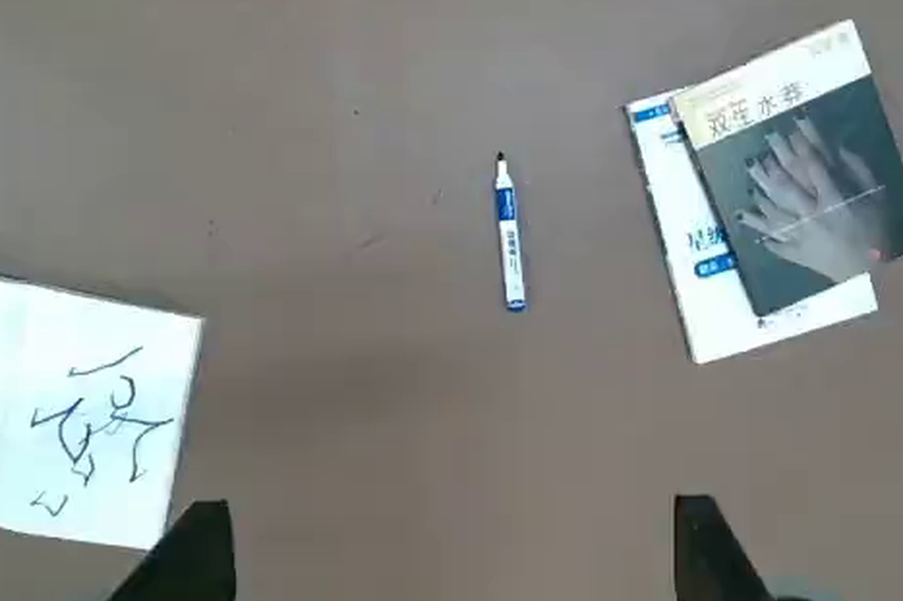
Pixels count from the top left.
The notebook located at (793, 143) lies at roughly 25.1 inches from the camera.
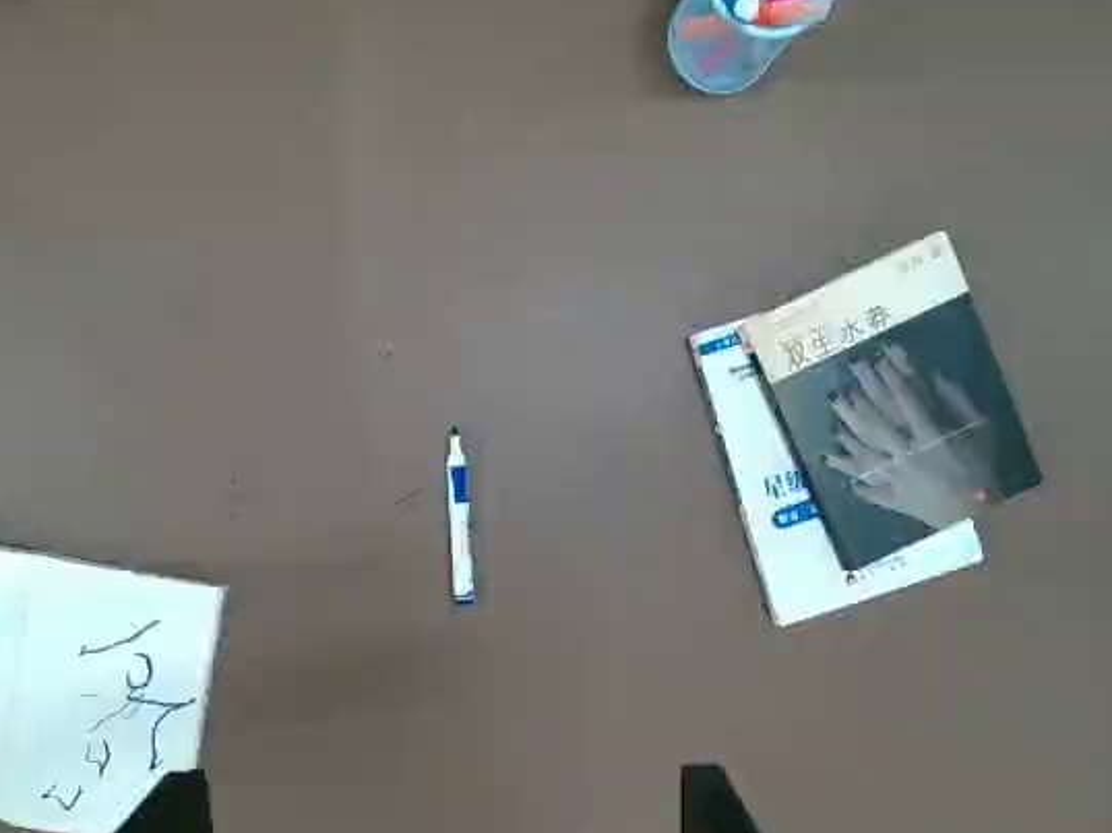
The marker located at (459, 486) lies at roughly 24.1 inches from the camera.
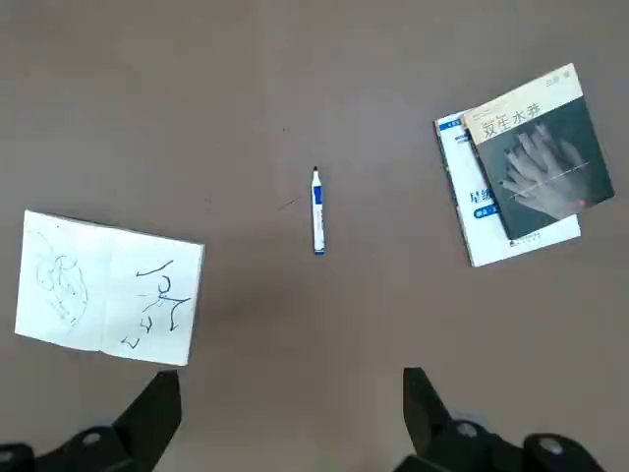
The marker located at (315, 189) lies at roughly 23.2 inches from the camera.
